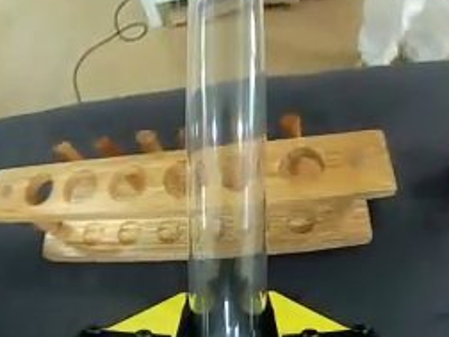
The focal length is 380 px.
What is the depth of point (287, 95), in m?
0.315
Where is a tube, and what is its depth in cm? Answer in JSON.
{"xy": [223, 34], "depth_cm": 10.0}
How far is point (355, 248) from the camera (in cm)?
24.2
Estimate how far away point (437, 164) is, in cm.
26.1
